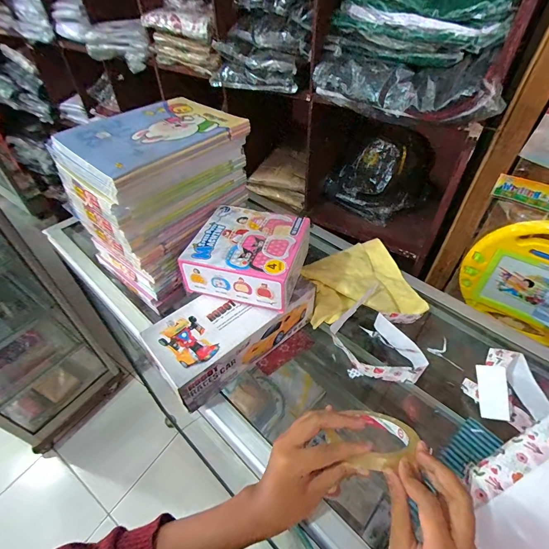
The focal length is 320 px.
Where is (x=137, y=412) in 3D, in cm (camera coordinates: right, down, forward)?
(-60.6, 61.0, 140.2)

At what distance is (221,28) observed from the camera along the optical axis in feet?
2.476

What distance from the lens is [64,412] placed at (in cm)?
121.8

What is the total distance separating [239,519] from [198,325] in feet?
0.665

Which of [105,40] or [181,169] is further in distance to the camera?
[105,40]

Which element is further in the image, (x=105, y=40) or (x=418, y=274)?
(x=105, y=40)

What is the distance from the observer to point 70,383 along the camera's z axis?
1230mm

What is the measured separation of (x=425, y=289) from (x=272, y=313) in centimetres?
60.6

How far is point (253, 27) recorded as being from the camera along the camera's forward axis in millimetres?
727

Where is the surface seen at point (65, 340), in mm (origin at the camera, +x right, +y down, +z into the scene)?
(-750, 235, 1139)

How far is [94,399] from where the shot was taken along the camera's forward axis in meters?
1.328

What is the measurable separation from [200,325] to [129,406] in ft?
4.099

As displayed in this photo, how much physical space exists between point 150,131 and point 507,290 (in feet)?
2.392

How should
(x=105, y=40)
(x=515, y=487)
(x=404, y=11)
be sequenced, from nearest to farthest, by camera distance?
(x=515, y=487) < (x=404, y=11) < (x=105, y=40)

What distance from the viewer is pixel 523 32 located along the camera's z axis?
448mm

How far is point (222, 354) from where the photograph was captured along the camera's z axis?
1.211 feet

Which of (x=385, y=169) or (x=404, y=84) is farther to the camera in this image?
(x=385, y=169)

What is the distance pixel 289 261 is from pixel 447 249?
50.9 centimetres

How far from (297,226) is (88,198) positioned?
0.273 m

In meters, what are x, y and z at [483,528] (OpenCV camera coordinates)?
(0.194, 0.237, 0.296)

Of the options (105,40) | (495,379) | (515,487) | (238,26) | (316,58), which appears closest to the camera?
(515,487)

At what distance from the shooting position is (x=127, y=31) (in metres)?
0.870

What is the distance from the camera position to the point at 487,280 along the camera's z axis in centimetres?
67.8
